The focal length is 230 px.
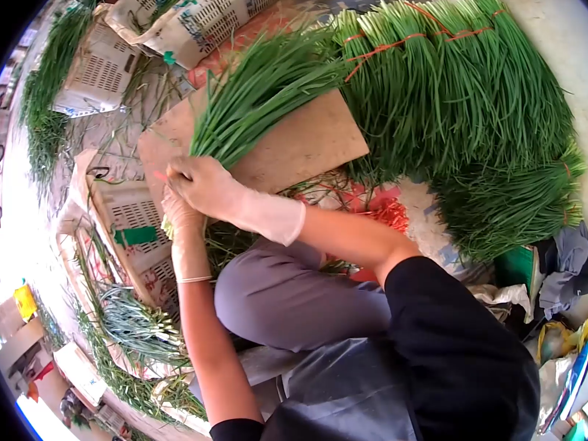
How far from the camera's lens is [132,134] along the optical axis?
752 millimetres

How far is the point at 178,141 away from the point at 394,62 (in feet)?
1.845

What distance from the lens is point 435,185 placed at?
0.704 meters

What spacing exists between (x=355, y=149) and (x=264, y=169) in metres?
0.183

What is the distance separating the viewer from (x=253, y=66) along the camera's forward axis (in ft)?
1.043

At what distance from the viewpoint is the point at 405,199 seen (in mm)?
735

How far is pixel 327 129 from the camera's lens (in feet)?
1.358

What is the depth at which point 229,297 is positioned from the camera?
26.3cm

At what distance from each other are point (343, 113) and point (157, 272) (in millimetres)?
659

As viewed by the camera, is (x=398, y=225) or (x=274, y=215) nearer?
(x=274, y=215)

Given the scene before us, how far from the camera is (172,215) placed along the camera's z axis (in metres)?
0.343

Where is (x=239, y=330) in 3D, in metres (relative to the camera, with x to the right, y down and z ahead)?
(-0.075, 0.144, 0.268)

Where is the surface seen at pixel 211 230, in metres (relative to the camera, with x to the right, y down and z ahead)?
(-0.289, 0.035, 0.754)

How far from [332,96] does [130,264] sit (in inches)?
25.19

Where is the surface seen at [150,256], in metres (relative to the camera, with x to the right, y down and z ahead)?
(-0.444, 0.109, 0.586)

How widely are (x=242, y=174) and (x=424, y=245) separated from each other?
71.5 centimetres

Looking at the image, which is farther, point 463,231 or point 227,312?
point 463,231

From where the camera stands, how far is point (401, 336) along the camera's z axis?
7.80 inches

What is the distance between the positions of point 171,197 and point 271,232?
206 mm

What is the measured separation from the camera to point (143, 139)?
17.59 inches
